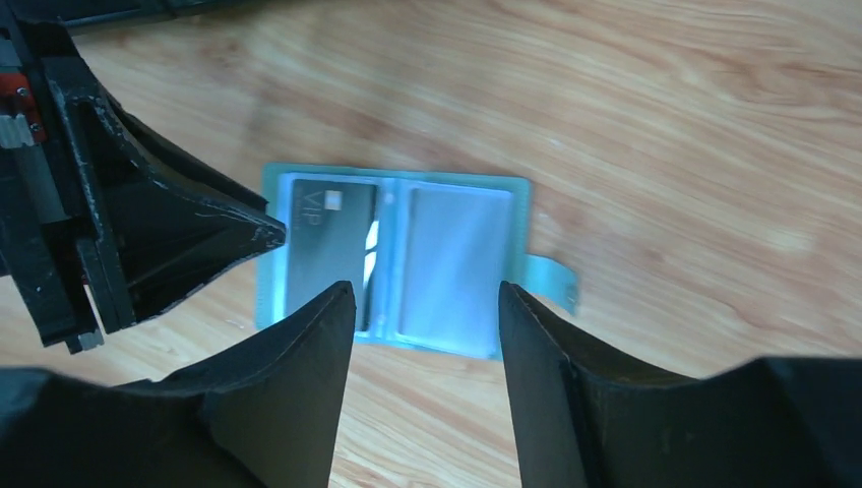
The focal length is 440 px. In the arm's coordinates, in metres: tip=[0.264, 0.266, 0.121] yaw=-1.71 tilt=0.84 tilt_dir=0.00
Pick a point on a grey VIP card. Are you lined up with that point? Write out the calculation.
Grey VIP card: at (333, 207)
Going straight down, the gripper lands at: (445, 265)
Gap right in the picture ≈ -0.065 m
Gap up in the picture ≈ 0.032 m
Picture right, in the arm's axes = (cos(yaw), sin(yaw)) = (cos(-1.71), sin(-1.71)) = (-0.139, -0.990)
Picture up, in the arm's axes = (-sin(yaw), cos(yaw)) = (0.990, -0.139)
Move = gap right * picture right + gap up * picture up = -0.065 * (-0.139, -0.990) + 0.032 * (0.990, -0.139) = (0.041, 0.060) m
New position = tip + move = (0.264, 0.266) + (0.041, 0.060) = (0.305, 0.326) m
Length of the move = sqrt(0.041^2 + 0.060^2) = 0.073 m
Lined up (within 0.02 m)? 0.073 >= 0.02, so no
